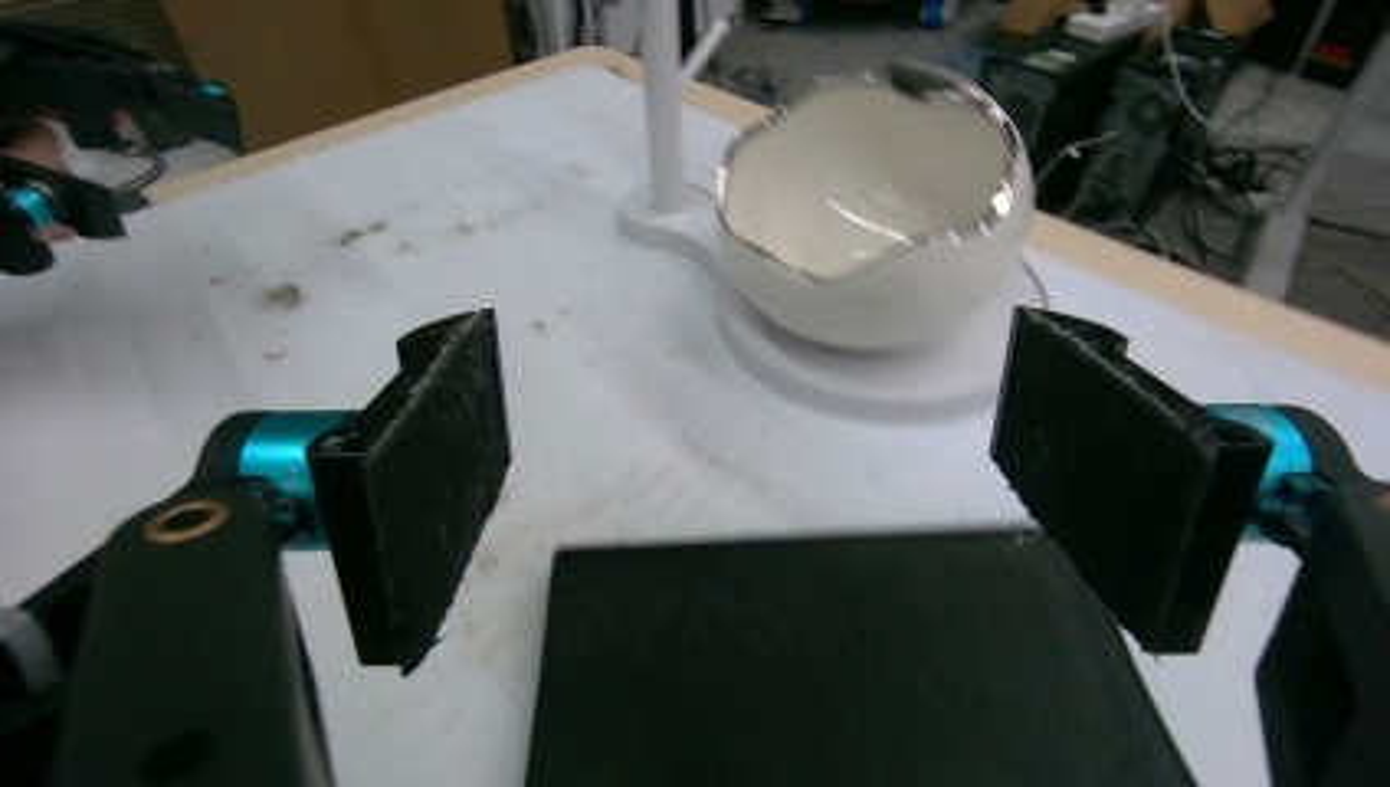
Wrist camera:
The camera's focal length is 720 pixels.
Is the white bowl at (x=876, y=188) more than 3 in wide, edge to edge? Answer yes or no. Yes
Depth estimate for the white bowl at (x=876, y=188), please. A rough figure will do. That's 14 in.
